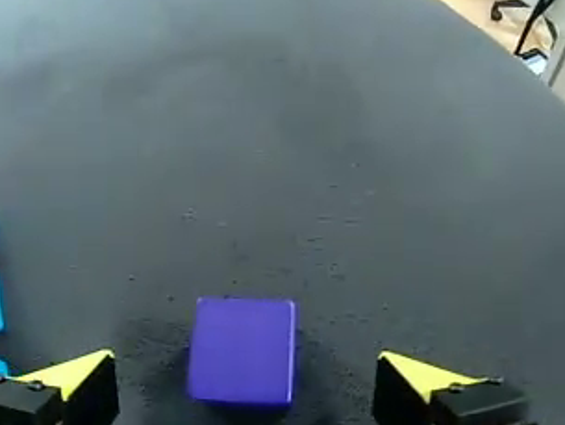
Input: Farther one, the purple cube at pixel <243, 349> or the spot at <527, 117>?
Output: The spot at <527, 117>.
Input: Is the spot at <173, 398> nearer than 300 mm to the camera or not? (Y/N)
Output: Y.
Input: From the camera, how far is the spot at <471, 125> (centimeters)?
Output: 18.3 cm.
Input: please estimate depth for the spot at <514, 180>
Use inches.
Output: 6.5 in.
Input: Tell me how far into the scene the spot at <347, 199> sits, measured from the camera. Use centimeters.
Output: 16.3 cm.
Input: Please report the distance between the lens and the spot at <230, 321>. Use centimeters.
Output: 10.8 cm.
